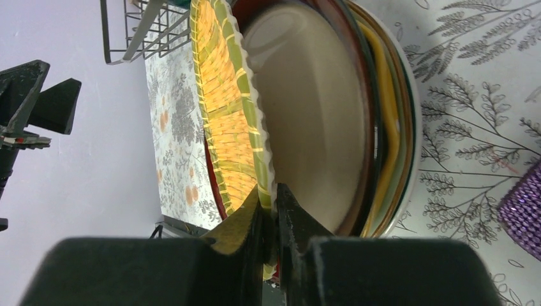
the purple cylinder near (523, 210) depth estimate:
10 centimetres
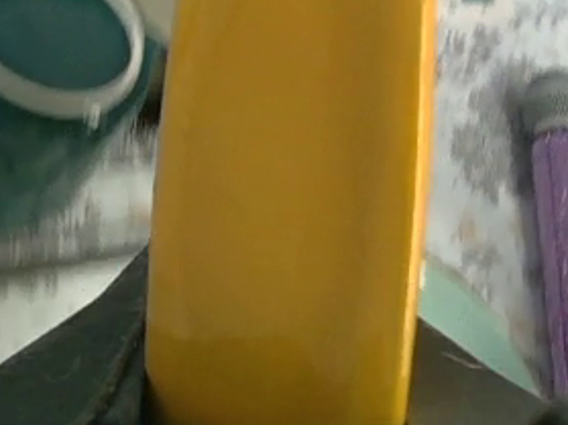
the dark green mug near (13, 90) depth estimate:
29 centimetres
